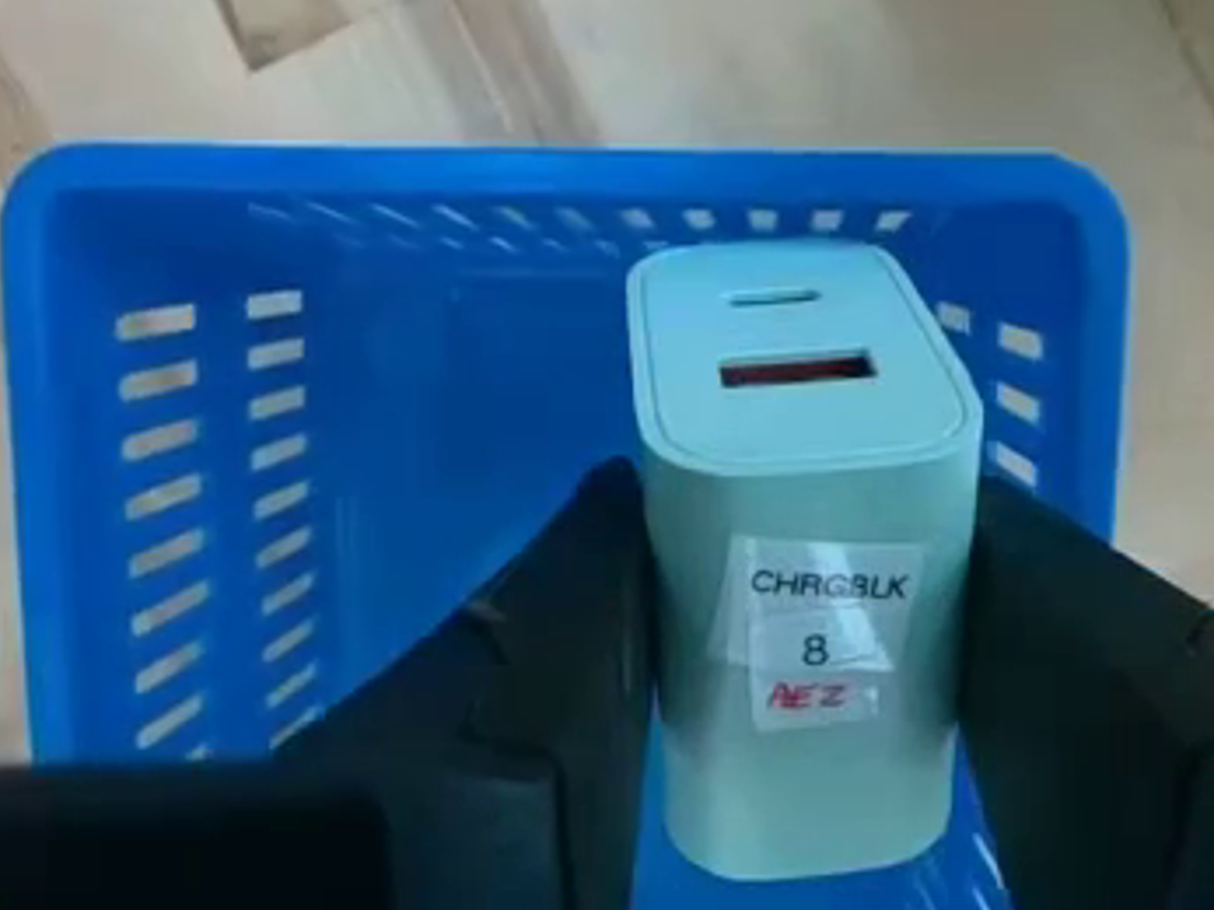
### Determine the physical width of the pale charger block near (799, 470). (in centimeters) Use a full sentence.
In reality, the pale charger block near (799, 470) is 2.4 centimeters wide.

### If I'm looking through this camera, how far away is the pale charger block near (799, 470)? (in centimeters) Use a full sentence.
In this image, the depth of the pale charger block near (799, 470) is roughly 8.2 centimeters.

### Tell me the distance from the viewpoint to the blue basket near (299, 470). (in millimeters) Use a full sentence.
The blue basket near (299, 470) is at a depth of 160 millimeters.

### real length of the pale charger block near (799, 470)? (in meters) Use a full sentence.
The overall length of the pale charger block near (799, 470) works out to 0.056 meters.

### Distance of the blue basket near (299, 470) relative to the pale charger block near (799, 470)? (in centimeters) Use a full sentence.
The vector from the pale charger block near (799, 470) to the blue basket near (299, 470) has a length of 10.1 centimeters.

